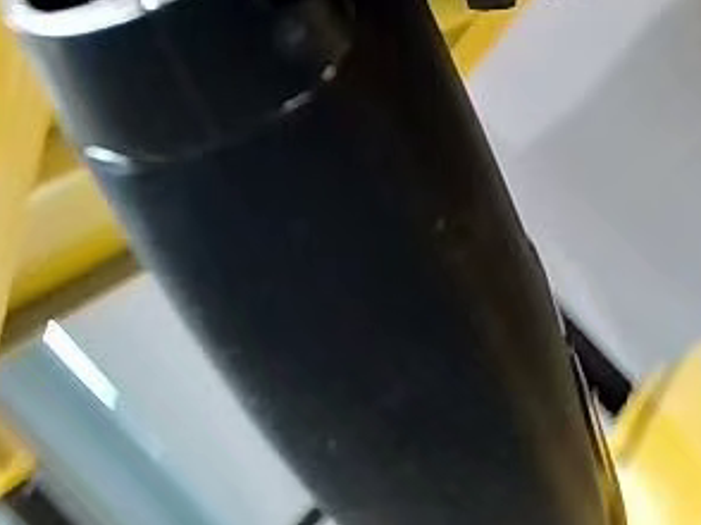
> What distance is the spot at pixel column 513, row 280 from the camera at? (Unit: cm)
7 cm
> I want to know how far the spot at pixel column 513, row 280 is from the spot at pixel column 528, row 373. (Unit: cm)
1 cm
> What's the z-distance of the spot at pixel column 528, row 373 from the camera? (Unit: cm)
8 cm
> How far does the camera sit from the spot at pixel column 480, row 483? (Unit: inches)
3 in
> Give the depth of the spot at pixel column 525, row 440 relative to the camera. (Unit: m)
0.08 m
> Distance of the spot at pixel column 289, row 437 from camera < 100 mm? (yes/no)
Yes
